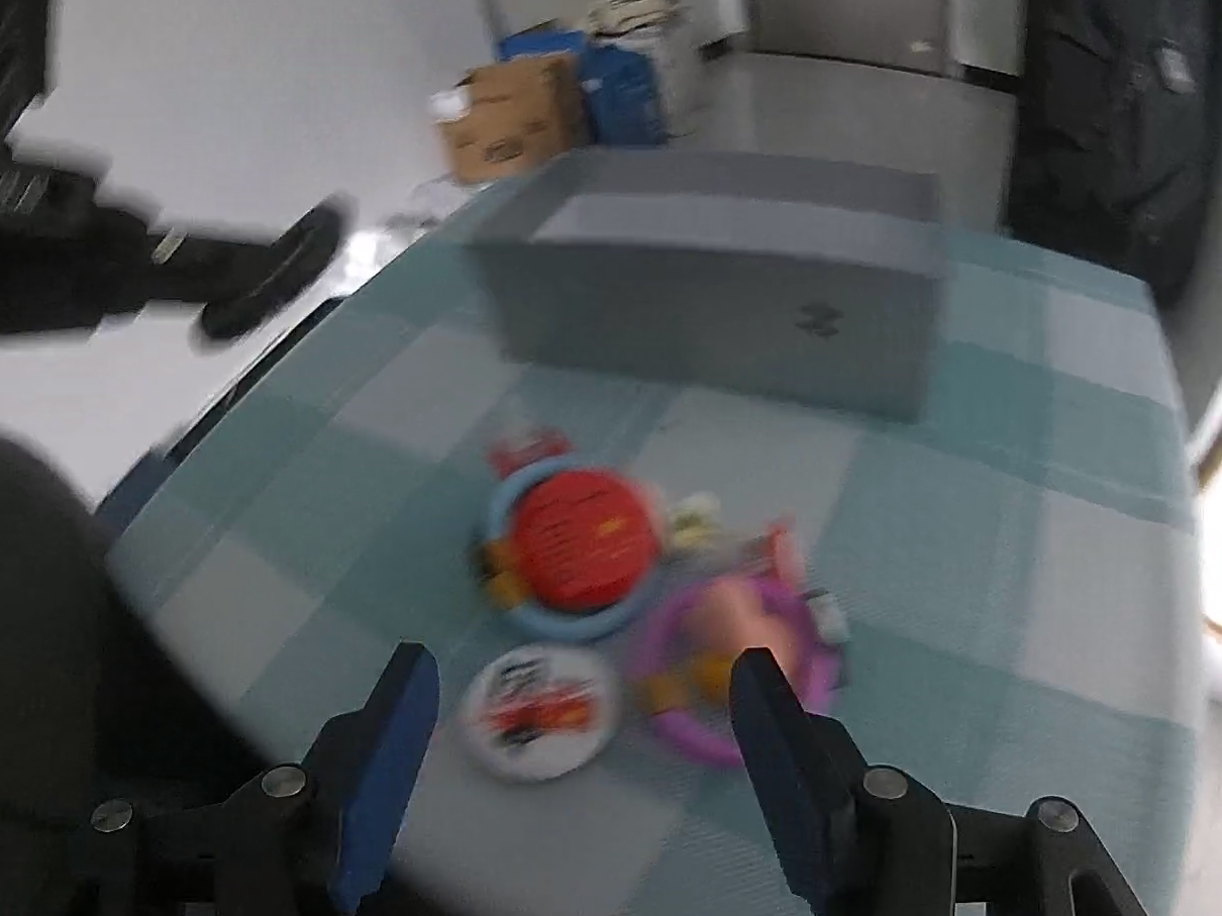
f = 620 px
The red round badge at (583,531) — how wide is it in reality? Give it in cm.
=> 4.0cm
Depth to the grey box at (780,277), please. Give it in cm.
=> 18.7cm
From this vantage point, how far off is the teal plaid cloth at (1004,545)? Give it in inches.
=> 6.6in
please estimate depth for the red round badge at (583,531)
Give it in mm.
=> 181mm
